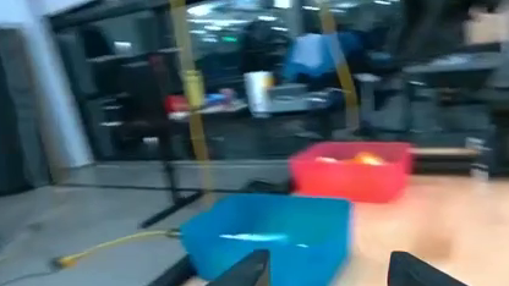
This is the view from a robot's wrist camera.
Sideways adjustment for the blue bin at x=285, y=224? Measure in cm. 2.6 centimeters to the left to line up with the blue bin at x=285, y=224.
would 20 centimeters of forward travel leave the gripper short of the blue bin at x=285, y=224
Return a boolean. true
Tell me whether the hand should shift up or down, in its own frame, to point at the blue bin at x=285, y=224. In the tool frame, the vertical direction toward the blue bin at x=285, y=224 is down.
